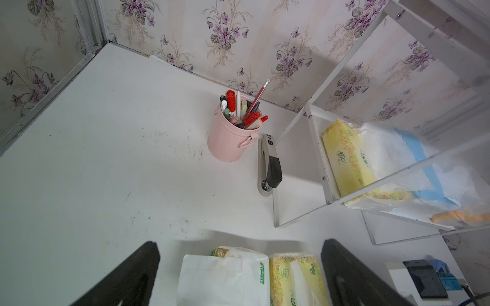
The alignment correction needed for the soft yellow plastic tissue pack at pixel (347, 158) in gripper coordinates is 150 millimetres to the right and 31 millimetres down.
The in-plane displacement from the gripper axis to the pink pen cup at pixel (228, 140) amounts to 27 millimetres to the left and 52 millimetres down.
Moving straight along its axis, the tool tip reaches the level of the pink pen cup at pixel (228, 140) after 257 millimetres.
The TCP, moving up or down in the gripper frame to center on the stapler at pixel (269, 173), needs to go 121 millimetres down.
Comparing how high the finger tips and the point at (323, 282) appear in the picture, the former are higher.
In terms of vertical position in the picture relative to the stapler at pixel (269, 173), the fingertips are further down.
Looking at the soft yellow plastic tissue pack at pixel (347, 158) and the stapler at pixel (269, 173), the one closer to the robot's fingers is the soft yellow plastic tissue pack.
